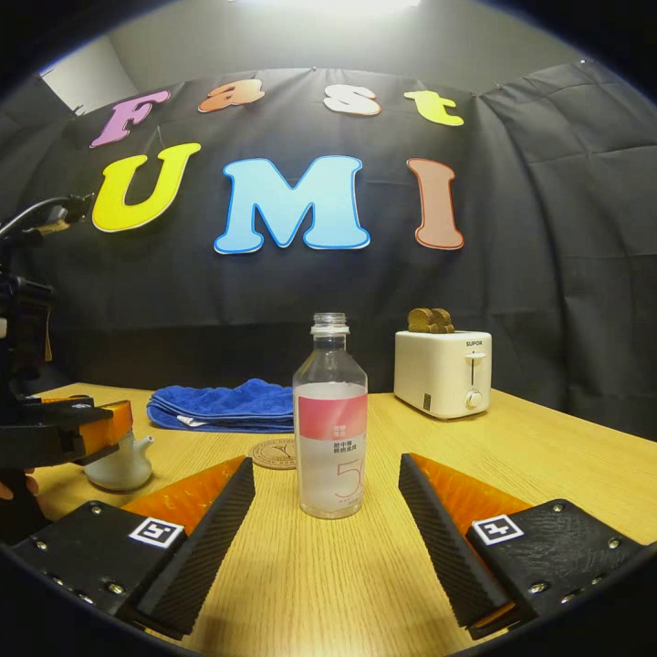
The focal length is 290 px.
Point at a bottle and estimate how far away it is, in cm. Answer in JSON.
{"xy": [328, 384], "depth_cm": 19.9}
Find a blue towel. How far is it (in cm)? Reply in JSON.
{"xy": [247, 409], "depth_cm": 43.9}
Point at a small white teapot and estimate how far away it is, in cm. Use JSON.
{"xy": [118, 473], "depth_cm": 20.3}
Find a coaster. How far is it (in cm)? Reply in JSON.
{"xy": [272, 454], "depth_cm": 33.2}
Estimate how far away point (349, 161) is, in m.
0.614
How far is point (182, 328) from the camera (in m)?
0.612
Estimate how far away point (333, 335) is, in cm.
21.1
